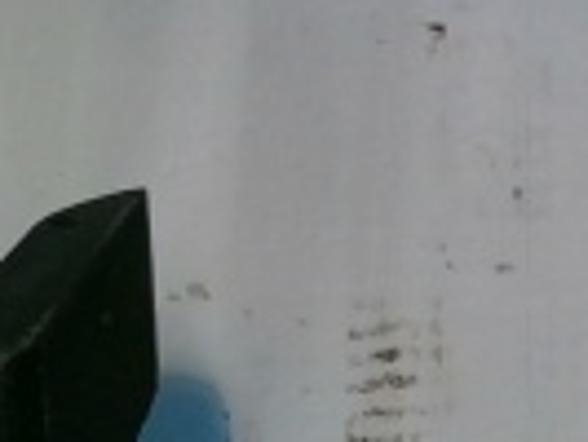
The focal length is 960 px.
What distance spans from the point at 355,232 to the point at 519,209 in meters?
0.070

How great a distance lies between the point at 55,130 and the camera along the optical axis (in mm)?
380

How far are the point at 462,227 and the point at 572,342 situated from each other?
2.69 inches

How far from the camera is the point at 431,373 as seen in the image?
1.292 feet

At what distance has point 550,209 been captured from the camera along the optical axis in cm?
39.9

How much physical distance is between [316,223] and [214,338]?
2.40 inches

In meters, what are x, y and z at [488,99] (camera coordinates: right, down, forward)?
(0.082, -0.051, 0.396)

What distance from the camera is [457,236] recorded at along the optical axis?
0.395 metres

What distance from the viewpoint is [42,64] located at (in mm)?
379

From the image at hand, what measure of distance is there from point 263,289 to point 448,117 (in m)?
0.104

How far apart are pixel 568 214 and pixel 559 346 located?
56mm

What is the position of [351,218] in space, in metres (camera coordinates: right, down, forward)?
(0.024, -0.001, 0.391)

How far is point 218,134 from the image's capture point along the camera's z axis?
38.6 centimetres

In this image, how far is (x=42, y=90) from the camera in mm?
379

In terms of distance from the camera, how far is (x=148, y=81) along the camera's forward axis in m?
0.383

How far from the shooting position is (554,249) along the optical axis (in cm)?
39.9

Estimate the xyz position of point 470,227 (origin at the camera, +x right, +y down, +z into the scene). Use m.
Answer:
(0.074, 0.002, 0.395)

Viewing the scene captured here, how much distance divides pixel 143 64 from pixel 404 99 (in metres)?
0.106
